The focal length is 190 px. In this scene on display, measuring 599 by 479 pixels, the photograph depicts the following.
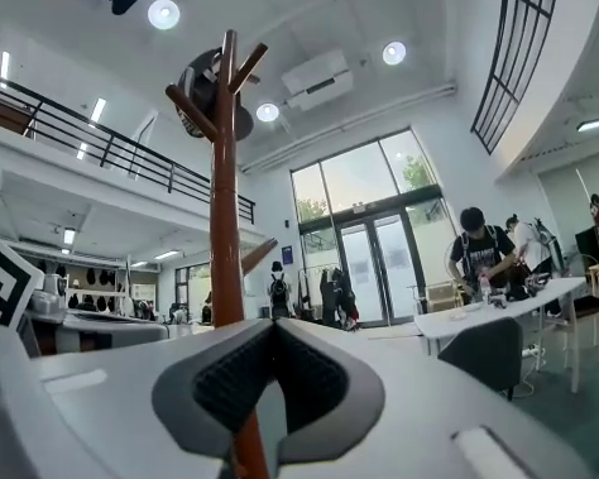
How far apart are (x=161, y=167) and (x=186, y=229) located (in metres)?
1.220

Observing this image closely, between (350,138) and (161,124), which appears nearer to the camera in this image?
(161,124)

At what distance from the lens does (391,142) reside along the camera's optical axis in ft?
13.553

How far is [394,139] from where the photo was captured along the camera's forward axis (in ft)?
13.448

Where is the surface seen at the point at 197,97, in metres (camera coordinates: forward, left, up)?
(0.233, 0.159, 0.228)

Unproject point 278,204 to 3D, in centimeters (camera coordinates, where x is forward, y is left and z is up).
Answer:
(489.0, 53.8, 92.6)

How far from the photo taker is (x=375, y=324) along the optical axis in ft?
12.131

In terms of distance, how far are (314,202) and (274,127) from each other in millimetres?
2287

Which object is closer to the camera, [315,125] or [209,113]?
[209,113]

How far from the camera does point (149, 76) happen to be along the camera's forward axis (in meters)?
2.300

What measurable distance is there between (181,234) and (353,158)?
447.9cm

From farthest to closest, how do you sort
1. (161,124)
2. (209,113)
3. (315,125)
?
(315,125), (161,124), (209,113)

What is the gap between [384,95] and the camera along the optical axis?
3.647 meters

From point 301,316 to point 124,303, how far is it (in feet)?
10.424

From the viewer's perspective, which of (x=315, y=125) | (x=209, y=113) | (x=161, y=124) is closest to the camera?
(x=209, y=113)

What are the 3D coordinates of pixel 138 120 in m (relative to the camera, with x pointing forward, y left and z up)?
(3.006, 3.668, 2.730)

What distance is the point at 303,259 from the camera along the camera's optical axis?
4511mm

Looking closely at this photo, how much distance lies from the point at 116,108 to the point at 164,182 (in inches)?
95.30

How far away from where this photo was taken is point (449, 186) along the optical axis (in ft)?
10.685

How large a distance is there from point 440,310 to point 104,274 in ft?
17.275

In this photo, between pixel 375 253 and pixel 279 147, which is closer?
pixel 375 253

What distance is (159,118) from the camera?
2.911 m

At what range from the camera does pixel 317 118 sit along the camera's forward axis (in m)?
4.335
